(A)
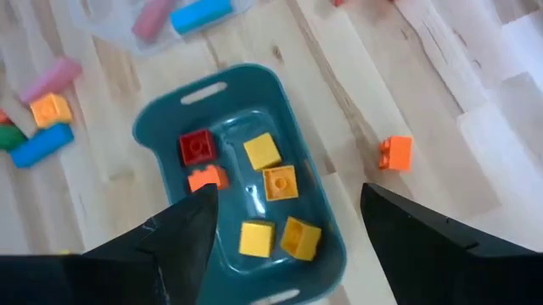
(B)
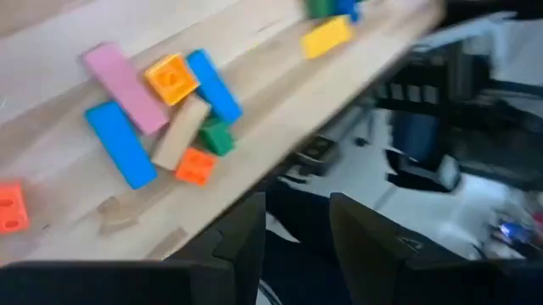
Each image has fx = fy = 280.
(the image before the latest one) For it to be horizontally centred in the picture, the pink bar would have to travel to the right.
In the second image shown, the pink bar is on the left.
